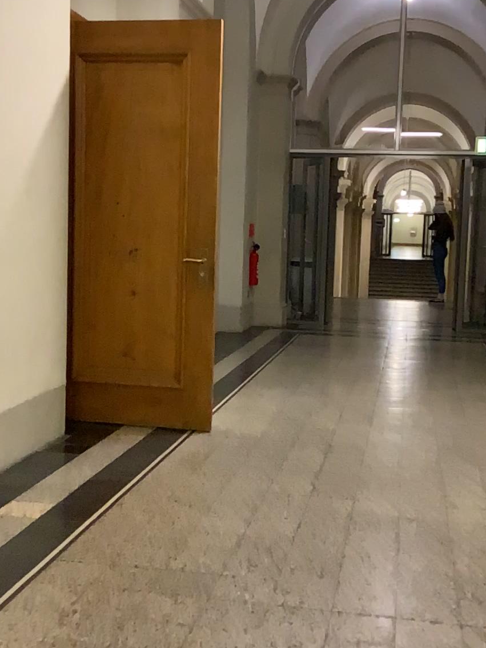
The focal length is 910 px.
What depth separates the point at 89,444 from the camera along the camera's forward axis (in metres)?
4.78

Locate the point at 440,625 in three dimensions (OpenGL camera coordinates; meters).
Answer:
(0.60, -0.92, -2.79)

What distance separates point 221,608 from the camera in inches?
113

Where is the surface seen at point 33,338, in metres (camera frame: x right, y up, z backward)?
(-1.08, -0.07, -4.72)

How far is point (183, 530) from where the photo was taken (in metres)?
3.57

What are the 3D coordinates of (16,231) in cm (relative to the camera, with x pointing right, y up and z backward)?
(-110, 45, -444)

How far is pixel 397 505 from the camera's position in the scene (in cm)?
395

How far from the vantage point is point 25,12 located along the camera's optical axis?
14.5 ft

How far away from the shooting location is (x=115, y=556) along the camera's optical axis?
3.28 m

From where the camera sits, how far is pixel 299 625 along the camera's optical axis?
9.06ft

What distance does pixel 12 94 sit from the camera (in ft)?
14.1

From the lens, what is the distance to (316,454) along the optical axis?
15.7 feet

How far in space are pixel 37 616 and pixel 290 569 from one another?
0.89 m
